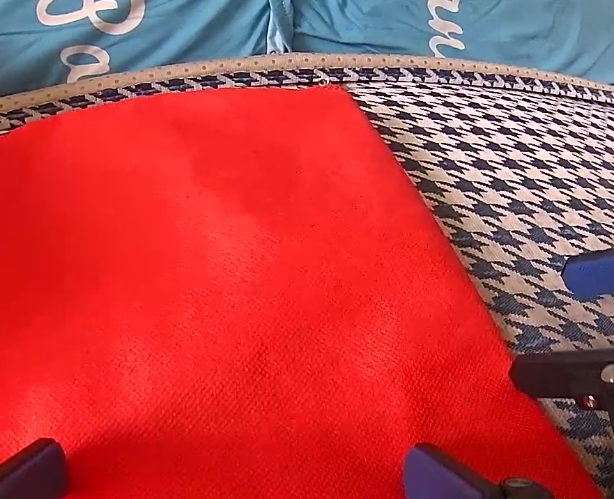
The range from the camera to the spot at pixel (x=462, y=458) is 14.9 cm.
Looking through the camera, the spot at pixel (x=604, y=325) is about 21.1 cm away.
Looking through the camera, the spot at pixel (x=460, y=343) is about 18.2 cm away.
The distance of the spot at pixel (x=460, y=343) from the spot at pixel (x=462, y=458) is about 4.6 cm.
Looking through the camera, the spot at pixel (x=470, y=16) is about 44.3 cm away.
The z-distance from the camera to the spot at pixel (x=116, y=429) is 14.4 cm.
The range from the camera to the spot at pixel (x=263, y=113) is 27.6 cm.
